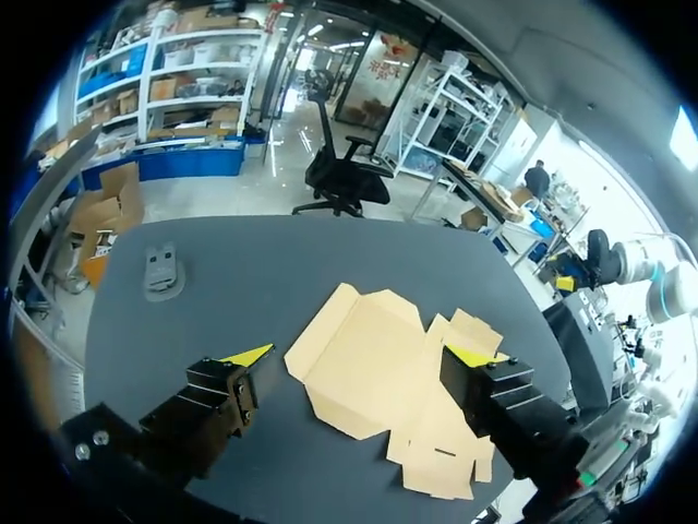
### I'm checking: the spot at 358,357 further than 0.2 m from the camera? True or false?
True

### Measure how far the phone stand near 161,270 and the spot at 456,297 are from each other.
Around 0.601 m

### If I drew a straight line from the spot at 358,357 to the spot at 300,288, how long would it be?
Around 0.146 m

### Please tell me the depth of the phone stand near 161,270 as seen from the camera.
Around 0.269 m

